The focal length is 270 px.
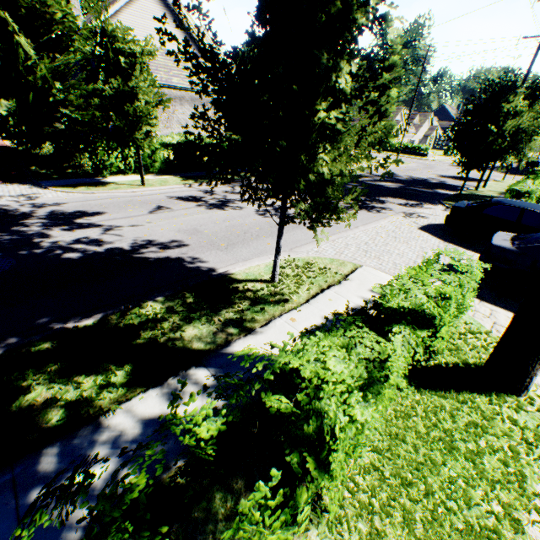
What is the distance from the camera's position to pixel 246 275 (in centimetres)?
668

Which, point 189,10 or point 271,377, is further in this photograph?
point 189,10

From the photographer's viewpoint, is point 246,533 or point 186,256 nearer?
point 246,533

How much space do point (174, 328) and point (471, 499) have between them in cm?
459

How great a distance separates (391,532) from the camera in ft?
8.69

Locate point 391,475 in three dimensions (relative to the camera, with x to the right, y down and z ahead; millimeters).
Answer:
(1410, 2376, 3123)

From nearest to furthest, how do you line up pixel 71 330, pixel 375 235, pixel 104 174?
1. pixel 71 330
2. pixel 375 235
3. pixel 104 174

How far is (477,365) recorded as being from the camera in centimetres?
474

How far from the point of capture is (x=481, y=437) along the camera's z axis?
141 inches

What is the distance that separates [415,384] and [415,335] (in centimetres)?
108

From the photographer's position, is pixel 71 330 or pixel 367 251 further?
pixel 367 251

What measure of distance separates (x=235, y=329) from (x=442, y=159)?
170 feet

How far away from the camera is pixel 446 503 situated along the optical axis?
9.53 ft

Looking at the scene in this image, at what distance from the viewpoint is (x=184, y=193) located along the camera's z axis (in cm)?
1330

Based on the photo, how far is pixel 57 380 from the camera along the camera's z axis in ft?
12.3

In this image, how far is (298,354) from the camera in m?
2.76

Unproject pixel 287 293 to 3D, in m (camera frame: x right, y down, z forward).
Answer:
(0.39, 0.53, 6.13)

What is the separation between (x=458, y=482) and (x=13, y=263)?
935 centimetres

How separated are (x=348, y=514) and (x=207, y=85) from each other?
5795 mm

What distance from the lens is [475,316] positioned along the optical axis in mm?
6098

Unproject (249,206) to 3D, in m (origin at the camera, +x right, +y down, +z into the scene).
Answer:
(-0.94, -2.89, 12.23)

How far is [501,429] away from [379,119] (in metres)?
36.1

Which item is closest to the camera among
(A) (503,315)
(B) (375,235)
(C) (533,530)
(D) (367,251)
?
(C) (533,530)
